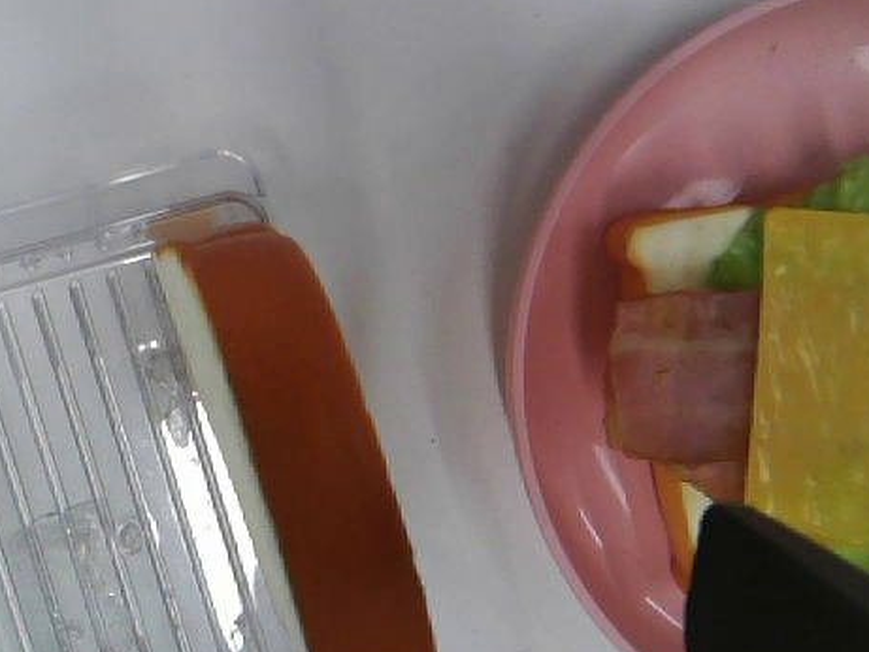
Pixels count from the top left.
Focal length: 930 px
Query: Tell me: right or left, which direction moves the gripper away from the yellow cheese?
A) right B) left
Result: B
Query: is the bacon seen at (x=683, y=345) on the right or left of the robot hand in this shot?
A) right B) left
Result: A
